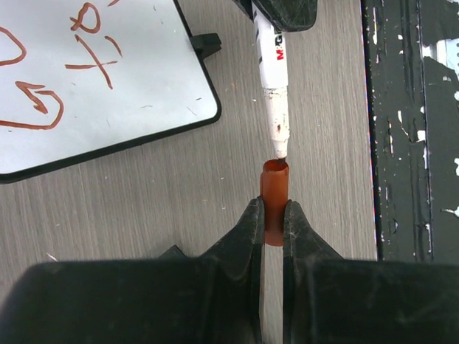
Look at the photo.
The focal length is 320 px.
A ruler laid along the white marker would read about 2.0 inches.
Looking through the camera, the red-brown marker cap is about 5.1 inches away.
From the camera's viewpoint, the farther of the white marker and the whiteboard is the whiteboard.
